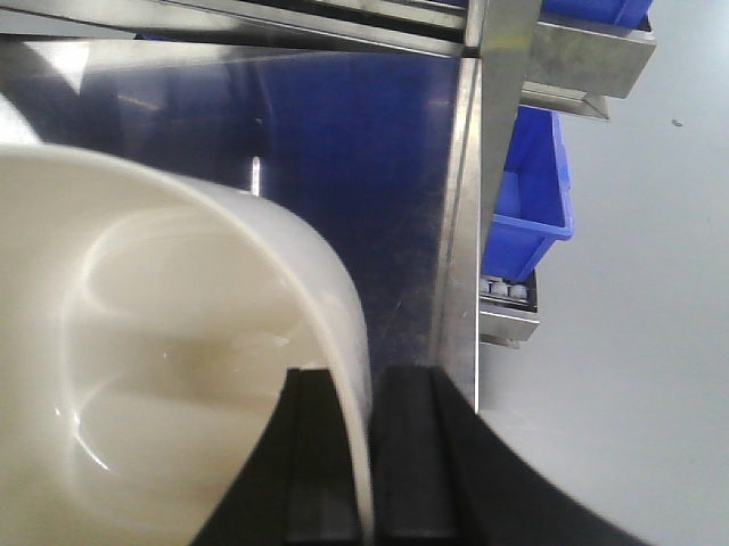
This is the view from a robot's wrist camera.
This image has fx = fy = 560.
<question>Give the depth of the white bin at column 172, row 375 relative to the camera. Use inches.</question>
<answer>The camera is 6.6 in from the white bin at column 172, row 375.</answer>
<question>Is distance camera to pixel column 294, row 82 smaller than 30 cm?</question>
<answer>no</answer>
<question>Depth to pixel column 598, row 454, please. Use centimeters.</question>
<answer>I'd estimate 107.9 cm.</answer>
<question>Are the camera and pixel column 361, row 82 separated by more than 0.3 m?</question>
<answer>yes</answer>
